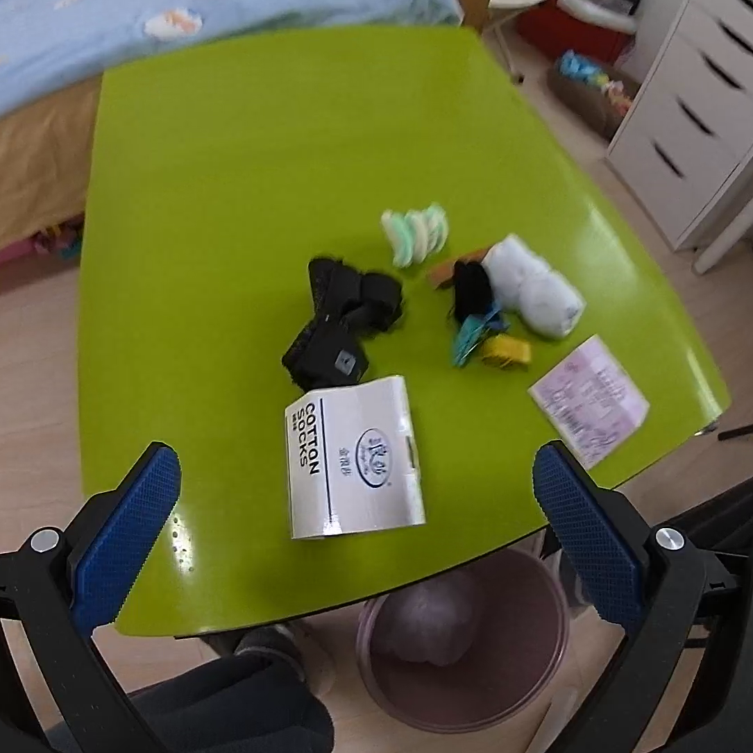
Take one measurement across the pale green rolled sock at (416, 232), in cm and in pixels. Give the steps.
Actual size ≈ 3.3 cm
Edge pixels: (410, 210), (425, 260)
Size in the image = sqrt((425 - 410)^2 + (260 - 210)^2) = 52 px
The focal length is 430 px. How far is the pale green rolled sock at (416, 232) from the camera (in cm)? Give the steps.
Depth = focal length * actual size / size in the image = 430 * 3.3 / 52 = 27.3 cm
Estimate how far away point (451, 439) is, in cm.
22.5
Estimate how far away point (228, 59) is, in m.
0.404
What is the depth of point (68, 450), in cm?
55.6
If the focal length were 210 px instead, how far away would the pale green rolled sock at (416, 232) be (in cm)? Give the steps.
Depth = focal length * actual size / size in the image = 210 * 3.3 / 52 = 13.3 cm
